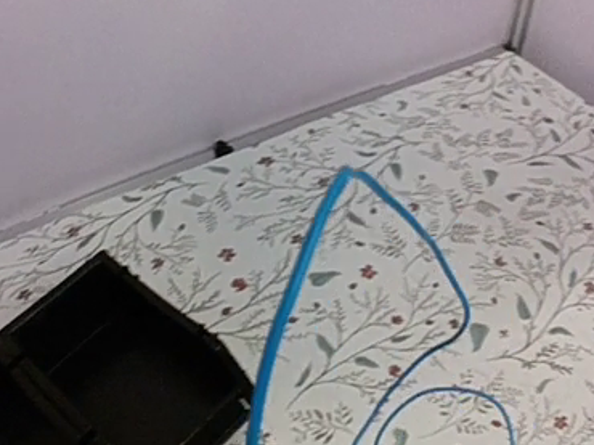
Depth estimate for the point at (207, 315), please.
about 50.2 cm
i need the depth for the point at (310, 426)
about 43.1 cm
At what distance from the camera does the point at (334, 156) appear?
about 65.6 cm
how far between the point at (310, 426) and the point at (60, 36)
about 42.9 cm
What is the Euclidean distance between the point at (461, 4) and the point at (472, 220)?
about 38.1 cm
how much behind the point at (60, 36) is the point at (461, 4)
about 29.0 cm
